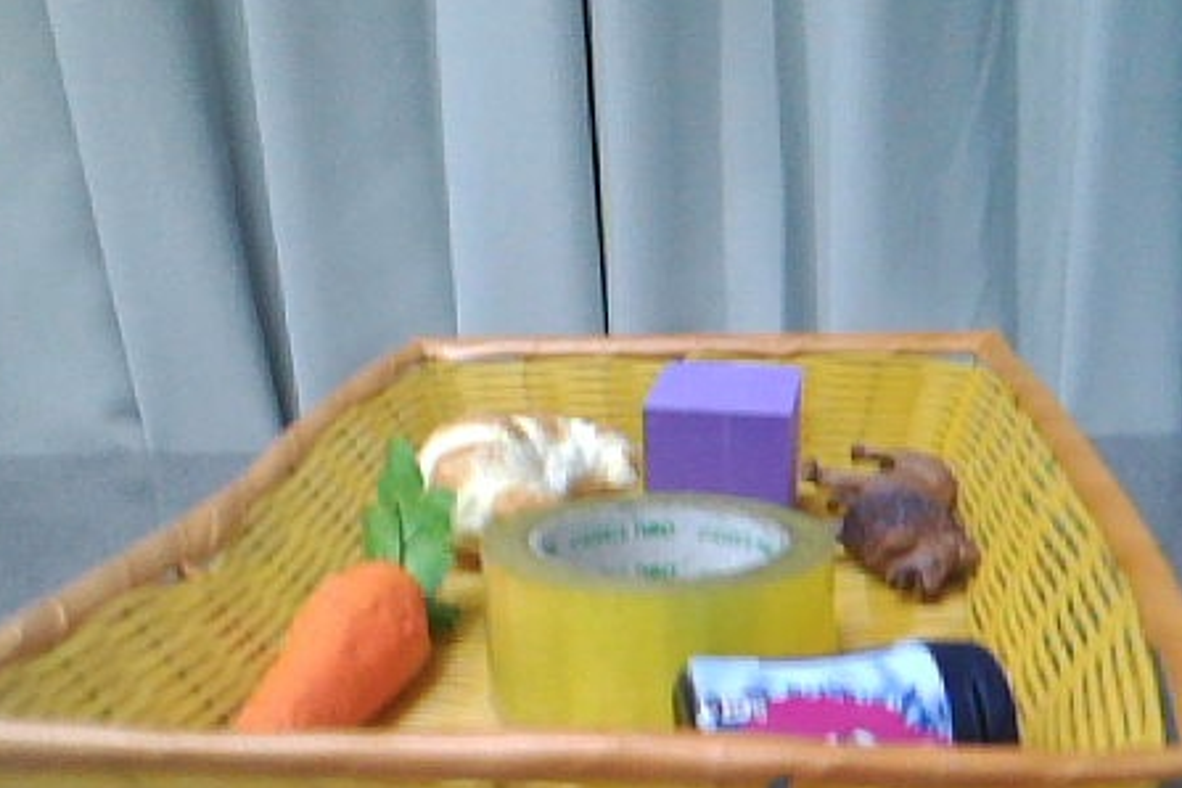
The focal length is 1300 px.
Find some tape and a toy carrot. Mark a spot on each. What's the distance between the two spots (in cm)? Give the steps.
Tape: at (612, 593), depth ≈ 36.0 cm
Toy carrot: at (358, 641), depth ≈ 39.4 cm
Difference in the image plane ≈ 8.1 cm
Depth difference = 39.4 - 36.0 = 3.4 cm
Straight-line distance = √(difference in the image plane² + depth difference²) = √(8.1² + 3.4²) = 8.8 cm
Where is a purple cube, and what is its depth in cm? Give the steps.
Pixel: (723, 421)
Edges: (647, 427), (798, 434)
Apparent span = √((798 - 647)² + (434 - 427)²) = 151 px
Real span ≈ 6.0 cm
Distance = focal length · real span / apparent span = 1300 · 6.0 / 151 = 51.7 cm
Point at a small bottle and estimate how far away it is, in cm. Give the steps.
Pixel: (916, 688)
Edges: (675, 691), (1011, 691)
Apparent span = 1011 - 675 = 336 px
Real span ≈ 8.1 cm
Distance = focal length · real span / apparent span = 1300 · 8.1 / 336 = 31.3 cm
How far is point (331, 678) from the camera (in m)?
0.375
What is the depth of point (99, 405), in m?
0.788
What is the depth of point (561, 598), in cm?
36.5
